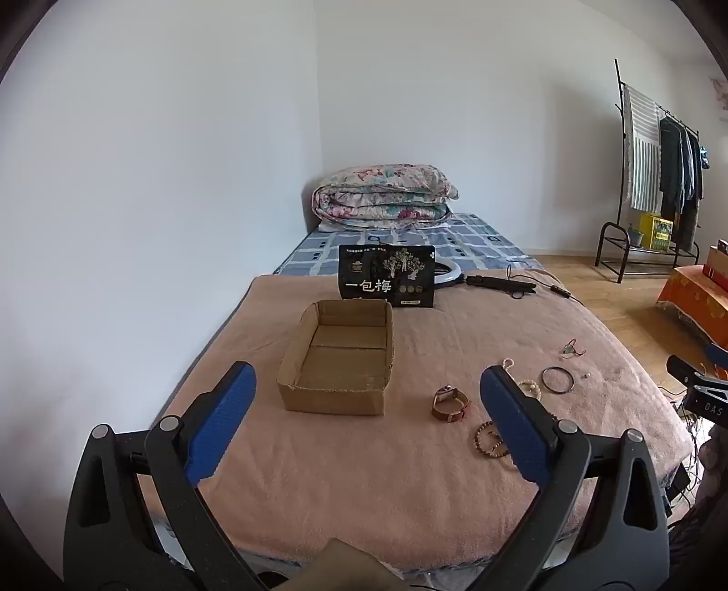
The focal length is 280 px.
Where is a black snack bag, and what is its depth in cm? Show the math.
Location: (398, 276)
Edges: (338, 272), (434, 277)
Span in pixels = sqrt((434 - 338)^2 + (277 - 272)^2) = 96 px
Actual span: about 23.5 cm
Depth = focal length * actual span / span in pixels = 280 * 23.5 / 96 = 68.5 cm
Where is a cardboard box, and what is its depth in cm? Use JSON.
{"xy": [335, 368], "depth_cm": 49.5}
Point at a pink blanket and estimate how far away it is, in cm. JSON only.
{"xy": [400, 485], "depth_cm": 28.7}
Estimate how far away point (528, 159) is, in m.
1.62
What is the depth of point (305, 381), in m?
0.47
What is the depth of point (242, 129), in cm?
69.8
